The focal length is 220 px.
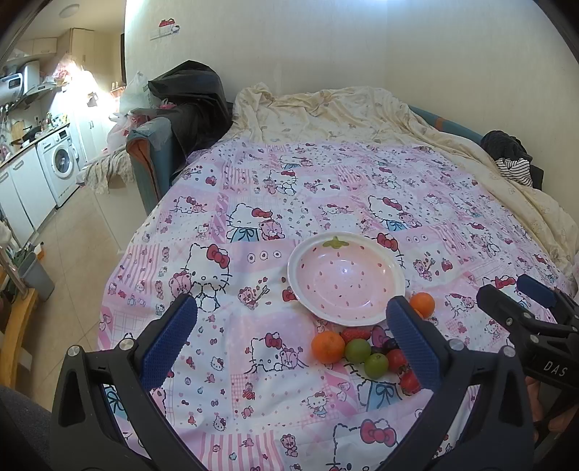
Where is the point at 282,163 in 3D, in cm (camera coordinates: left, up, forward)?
(2.7, 22.0, 68.6)

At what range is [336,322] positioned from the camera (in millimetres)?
273

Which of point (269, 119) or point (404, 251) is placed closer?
point (404, 251)

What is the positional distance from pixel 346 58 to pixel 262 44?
24.38 inches

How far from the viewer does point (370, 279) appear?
36.8 cm

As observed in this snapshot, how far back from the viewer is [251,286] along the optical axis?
34.2cm

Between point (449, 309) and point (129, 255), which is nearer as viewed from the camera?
point (449, 309)

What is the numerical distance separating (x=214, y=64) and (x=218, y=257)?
145.5 cm

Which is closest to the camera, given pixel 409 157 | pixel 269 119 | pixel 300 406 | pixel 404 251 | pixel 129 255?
pixel 300 406

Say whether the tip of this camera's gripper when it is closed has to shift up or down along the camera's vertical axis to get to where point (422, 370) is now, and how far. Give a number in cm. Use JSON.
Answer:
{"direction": "down", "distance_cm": 1.8}

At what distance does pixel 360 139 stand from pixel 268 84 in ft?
2.640

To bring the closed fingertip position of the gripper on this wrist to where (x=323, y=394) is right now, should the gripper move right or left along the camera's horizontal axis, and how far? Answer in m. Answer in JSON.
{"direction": "right", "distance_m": 0.037}

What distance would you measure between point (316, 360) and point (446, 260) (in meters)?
0.331

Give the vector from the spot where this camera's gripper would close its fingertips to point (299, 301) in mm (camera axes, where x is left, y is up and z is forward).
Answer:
(-12, -60, 168)

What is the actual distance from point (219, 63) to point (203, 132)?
0.660 m

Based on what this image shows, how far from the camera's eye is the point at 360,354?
0.228 metres

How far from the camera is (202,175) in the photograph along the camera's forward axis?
0.501 metres

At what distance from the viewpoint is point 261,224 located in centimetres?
42.5

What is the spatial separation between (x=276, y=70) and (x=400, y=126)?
92.0 cm

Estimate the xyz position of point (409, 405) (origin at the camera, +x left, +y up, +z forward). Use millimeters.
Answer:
(-143, -208, 179)

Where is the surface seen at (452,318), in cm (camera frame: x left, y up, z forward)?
(-26.2, -13.9, 27.3)

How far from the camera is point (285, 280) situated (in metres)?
0.348

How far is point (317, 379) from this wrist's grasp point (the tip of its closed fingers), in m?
0.175

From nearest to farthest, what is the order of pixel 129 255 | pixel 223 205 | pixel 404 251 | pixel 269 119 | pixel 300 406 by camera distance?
1. pixel 300 406
2. pixel 129 255
3. pixel 404 251
4. pixel 223 205
5. pixel 269 119

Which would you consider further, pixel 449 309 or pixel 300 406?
pixel 449 309

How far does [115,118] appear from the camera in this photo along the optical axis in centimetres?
61.4

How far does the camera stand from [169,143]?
1.689 ft
